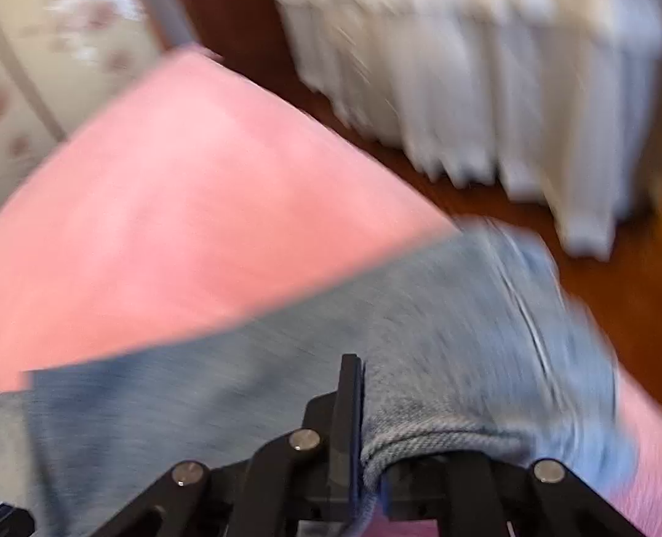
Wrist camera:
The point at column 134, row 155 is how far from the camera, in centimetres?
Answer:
56.0 cm.
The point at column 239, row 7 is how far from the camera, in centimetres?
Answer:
202.8 cm.
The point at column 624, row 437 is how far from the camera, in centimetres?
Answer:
12.0 cm.
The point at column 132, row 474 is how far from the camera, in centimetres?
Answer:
19.9 cm.
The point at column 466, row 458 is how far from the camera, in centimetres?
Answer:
7.1 cm.
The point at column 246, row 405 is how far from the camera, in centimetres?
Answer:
20.5 cm.
